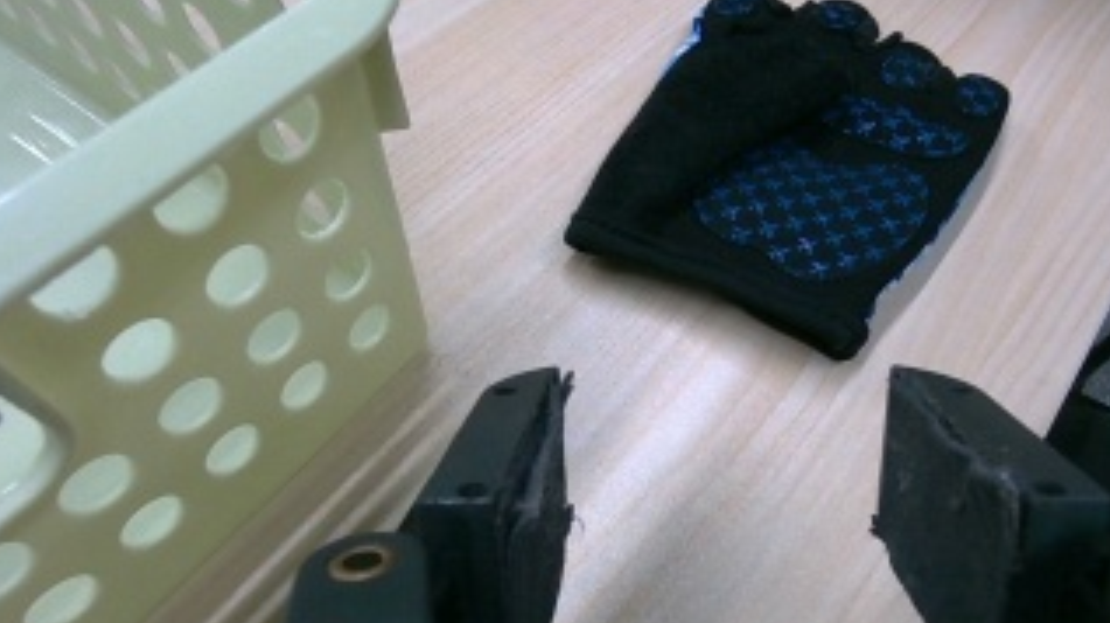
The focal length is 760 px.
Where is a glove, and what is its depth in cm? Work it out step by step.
Position in the image: (796, 155)
Endpoints: (654, 92), (926, 242)
Apparent span = √((926 − 654)² + (242 − 92)²) = 311 px
Real span ≈ 7.5 cm
Distance = focal length × real span / apparent span = 760 × 7.5 / 311 = 18.3 cm
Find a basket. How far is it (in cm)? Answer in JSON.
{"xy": [173, 313], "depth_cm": 9.5}
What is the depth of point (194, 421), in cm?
11.0
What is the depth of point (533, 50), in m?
0.213
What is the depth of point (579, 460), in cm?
14.9
